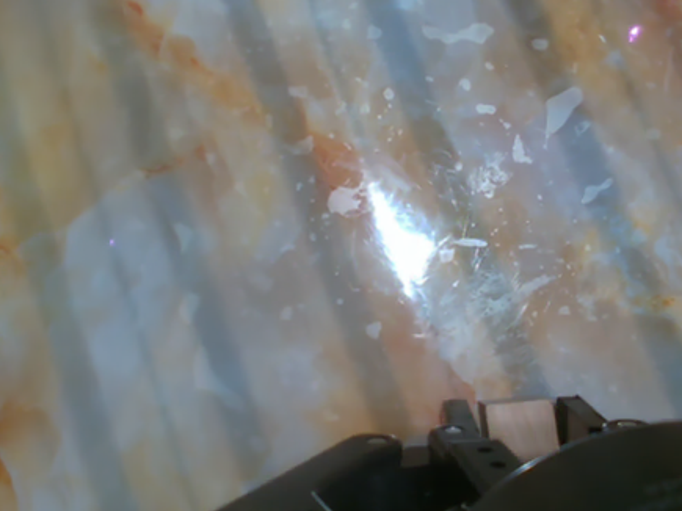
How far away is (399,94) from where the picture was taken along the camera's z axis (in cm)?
24.0

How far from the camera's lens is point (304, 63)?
0.245 meters

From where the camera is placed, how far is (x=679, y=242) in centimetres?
22.3

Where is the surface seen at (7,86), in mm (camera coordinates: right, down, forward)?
(-114, -58, 254)

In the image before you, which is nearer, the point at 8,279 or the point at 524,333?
the point at 524,333

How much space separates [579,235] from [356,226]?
0.240ft

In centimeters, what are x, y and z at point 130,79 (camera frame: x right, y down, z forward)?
(-7.2, -6.1, 25.0)

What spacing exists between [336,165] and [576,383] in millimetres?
106

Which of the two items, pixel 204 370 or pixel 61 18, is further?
pixel 61 18

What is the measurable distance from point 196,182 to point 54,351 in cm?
7.2

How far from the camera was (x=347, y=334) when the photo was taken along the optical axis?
0.231 metres

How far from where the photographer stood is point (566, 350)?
0.731 feet

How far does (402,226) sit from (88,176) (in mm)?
107

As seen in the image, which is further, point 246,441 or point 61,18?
point 61,18

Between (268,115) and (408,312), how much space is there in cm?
8.2

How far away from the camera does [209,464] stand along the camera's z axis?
0.754 ft

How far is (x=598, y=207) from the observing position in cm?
22.8

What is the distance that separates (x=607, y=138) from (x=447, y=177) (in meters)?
0.055

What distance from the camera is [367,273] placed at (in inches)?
9.16

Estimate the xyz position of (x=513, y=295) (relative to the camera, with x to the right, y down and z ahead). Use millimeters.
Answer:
(56, 13, 227)

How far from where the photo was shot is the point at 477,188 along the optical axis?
0.763 feet
